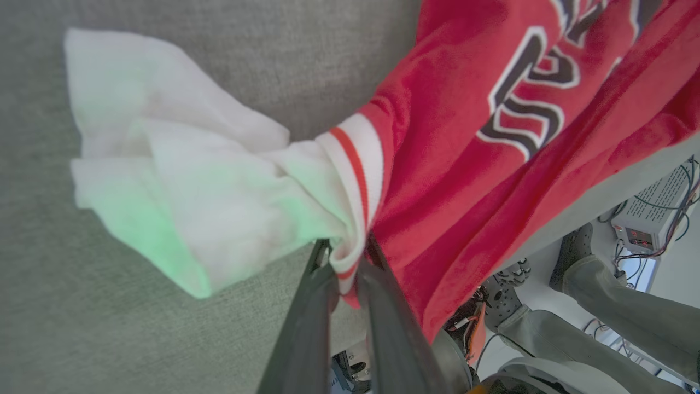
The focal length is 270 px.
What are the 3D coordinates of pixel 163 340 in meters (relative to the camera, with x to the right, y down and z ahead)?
(-0.085, 0.068, 0.119)

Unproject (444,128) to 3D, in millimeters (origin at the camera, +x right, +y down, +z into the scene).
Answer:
(34, -22, 97)

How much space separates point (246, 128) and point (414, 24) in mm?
75

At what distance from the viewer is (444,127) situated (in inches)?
3.83

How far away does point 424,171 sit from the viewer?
0.339 ft

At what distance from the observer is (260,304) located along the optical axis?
0.129 m

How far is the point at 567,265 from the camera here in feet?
2.510

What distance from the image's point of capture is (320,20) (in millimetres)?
92

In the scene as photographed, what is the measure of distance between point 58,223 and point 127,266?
2.6 centimetres

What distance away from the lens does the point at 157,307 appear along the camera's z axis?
4.34 inches

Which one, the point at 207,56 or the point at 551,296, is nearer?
the point at 207,56

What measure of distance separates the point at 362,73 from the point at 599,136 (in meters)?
0.127

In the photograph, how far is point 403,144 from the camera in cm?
10.1

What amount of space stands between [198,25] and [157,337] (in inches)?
5.07

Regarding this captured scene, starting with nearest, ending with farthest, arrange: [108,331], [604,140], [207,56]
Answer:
[207,56], [108,331], [604,140]

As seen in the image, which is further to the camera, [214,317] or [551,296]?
[551,296]

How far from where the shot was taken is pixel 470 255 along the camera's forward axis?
155 millimetres

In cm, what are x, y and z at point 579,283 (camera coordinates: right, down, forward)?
(62.7, 25.4, 71.1)

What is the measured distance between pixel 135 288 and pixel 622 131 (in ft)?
0.783

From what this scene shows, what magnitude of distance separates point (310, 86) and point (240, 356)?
0.141 m

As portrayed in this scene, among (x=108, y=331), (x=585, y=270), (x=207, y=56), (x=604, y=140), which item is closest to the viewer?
(x=207, y=56)

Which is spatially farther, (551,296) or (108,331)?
(551,296)

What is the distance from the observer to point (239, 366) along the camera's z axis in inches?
5.71
